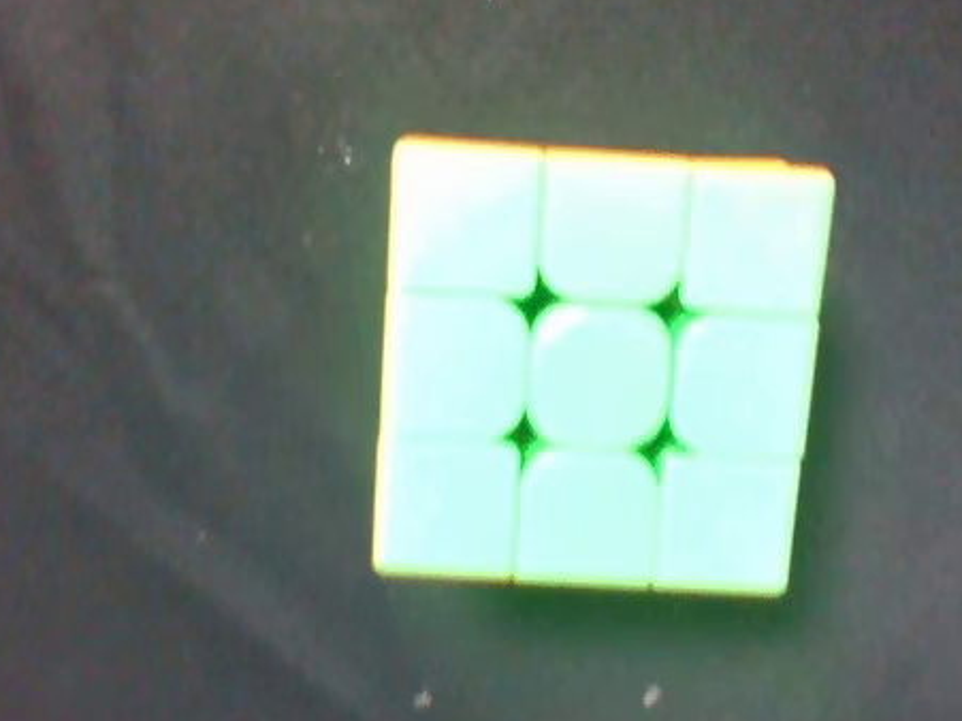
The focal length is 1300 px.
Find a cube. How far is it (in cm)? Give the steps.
Location: (602, 314)
Endpoints: (586, 586), (615, 152)
Size in pixels = sqrt((615 - 586)^2 + (586 - 152)^2) = 435 px
Physical size: about 5.7 cm
Depth = focal length * physical size / size in pixels = 1300 * 5.7 / 435 = 17.0 cm
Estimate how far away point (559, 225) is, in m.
0.17
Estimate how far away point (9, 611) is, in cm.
22.3
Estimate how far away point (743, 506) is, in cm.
17.5
